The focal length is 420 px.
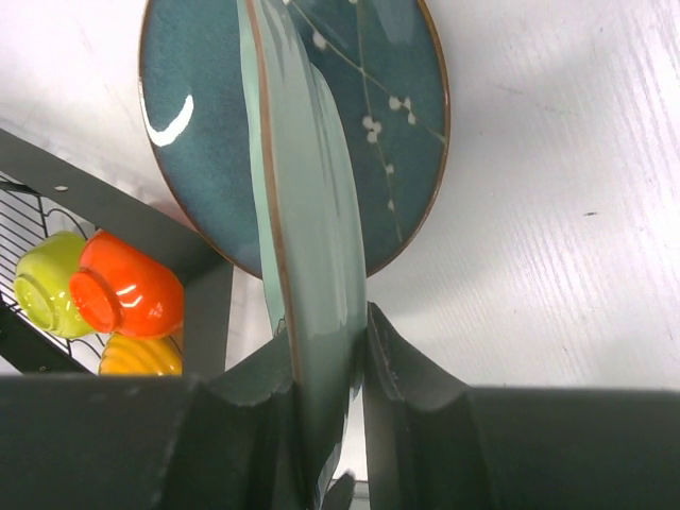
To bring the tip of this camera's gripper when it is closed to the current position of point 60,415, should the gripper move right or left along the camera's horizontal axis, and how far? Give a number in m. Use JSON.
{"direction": "left", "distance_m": 0.021}

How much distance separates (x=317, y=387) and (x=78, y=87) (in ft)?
1.285

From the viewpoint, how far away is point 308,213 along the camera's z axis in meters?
0.089

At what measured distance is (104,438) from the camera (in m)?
0.031

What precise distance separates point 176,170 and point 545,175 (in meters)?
0.241

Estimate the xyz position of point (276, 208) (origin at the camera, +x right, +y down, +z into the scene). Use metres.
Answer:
(-0.012, -0.010, 0.078)

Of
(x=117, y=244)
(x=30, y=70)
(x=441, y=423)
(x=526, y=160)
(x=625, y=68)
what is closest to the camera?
(x=441, y=423)

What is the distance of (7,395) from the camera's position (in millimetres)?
34

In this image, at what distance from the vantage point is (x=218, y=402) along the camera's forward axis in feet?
0.125

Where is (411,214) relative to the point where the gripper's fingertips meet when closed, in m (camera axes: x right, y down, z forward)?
(0.040, -0.043, 0.075)

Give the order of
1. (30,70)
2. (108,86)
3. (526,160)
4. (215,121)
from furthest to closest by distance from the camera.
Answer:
(30,70), (108,86), (215,121), (526,160)

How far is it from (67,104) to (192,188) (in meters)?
0.183

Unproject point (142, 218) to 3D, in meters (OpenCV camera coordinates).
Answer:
(-0.152, -0.032, 0.317)

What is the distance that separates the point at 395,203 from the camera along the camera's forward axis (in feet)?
0.762

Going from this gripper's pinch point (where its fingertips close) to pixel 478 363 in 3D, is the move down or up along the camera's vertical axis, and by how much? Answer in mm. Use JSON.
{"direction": "down", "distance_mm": 50}

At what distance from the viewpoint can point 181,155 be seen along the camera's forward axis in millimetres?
295

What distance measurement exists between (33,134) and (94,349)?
249mm

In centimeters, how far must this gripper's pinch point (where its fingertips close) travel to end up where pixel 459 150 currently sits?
12.5

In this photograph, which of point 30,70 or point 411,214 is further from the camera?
point 30,70

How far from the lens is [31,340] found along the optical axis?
0.536m

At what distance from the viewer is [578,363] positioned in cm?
23.7

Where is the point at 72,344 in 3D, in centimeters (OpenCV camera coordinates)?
(-34.5, 10.8, 52.7)

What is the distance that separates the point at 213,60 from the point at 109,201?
146 millimetres

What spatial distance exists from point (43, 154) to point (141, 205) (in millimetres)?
129

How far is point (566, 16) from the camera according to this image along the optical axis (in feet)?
0.587

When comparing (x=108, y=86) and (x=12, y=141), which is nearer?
(x=108, y=86)

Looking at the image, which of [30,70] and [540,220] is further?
[30,70]
